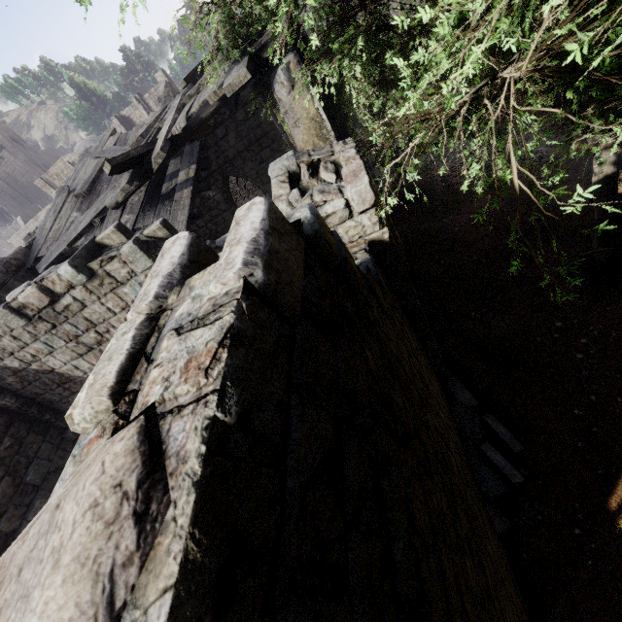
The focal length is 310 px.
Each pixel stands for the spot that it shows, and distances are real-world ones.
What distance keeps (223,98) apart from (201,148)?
3.58m

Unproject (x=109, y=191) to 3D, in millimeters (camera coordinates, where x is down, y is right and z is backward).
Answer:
(-3685, -6241, -9625)

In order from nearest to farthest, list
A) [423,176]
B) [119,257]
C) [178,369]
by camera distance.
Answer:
[178,369]
[119,257]
[423,176]

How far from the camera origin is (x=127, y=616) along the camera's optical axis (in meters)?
0.58

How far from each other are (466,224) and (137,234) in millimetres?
11192

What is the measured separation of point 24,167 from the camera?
5719cm

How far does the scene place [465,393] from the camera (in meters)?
7.09

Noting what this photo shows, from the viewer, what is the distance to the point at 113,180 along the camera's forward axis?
10500 millimetres

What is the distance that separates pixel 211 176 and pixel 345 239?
11477mm

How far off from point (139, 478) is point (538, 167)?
15.3 meters

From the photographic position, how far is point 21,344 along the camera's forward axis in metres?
6.47

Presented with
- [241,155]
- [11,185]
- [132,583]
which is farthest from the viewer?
[11,185]

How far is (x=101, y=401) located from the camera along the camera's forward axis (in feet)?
3.55

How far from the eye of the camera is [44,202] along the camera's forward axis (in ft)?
180

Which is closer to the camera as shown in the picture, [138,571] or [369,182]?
[138,571]

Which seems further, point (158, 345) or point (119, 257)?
point (119, 257)

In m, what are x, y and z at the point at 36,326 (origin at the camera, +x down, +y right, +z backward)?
(0.30, -5.38, -6.10)

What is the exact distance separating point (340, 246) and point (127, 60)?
108 metres

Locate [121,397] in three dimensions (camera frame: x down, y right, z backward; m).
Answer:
(0.31, -0.67, -1.11)

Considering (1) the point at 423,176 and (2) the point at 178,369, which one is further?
(1) the point at 423,176

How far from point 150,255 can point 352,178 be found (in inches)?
133

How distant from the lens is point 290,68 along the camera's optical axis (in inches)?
220

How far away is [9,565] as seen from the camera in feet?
2.41
